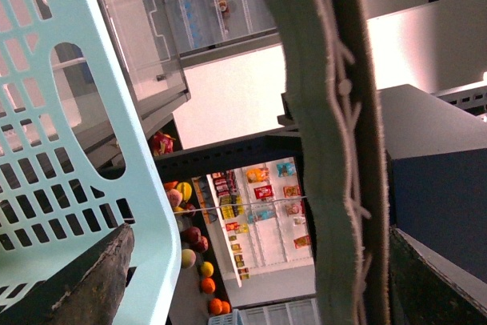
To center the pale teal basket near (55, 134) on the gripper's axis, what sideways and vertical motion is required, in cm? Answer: 16.1 centimeters to the left, then 4.2 centimeters down
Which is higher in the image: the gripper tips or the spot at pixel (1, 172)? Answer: the spot at pixel (1, 172)
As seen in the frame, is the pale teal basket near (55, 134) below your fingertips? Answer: no
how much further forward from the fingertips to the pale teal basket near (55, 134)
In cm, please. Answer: 17.6 centimeters
